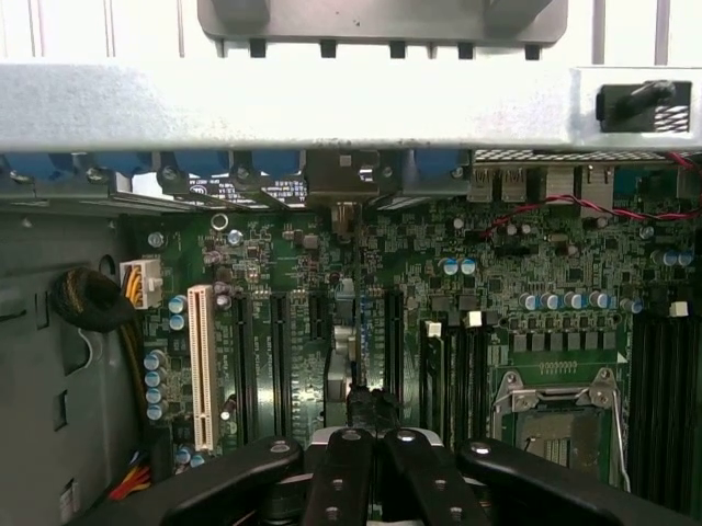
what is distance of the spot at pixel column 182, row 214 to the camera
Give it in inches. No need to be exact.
Approximately 9 in.
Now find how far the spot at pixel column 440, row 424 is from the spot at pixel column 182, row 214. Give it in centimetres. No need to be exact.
Approximately 18 cm.
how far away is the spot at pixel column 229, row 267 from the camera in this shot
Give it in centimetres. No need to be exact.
Approximately 23 cm.
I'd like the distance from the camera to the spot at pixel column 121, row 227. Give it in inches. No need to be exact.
Approximately 9 in.
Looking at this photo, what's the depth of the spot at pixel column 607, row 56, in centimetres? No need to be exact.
Approximately 26 cm.
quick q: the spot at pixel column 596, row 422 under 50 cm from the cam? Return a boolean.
True
